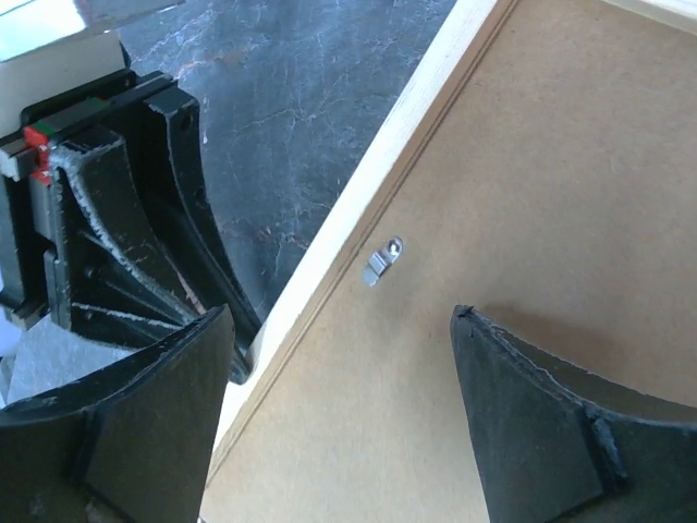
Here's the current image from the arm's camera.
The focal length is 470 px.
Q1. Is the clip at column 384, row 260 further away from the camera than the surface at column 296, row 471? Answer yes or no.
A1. No.

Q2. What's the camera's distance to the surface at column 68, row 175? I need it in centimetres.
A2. 15.2 centimetres.

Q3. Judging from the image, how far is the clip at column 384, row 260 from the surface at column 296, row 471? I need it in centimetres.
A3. 11.1 centimetres.

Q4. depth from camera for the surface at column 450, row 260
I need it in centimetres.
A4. 17.5 centimetres.

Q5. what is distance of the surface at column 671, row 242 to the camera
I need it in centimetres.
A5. 13.2 centimetres.

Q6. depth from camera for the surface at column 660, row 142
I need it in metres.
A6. 0.134 metres.

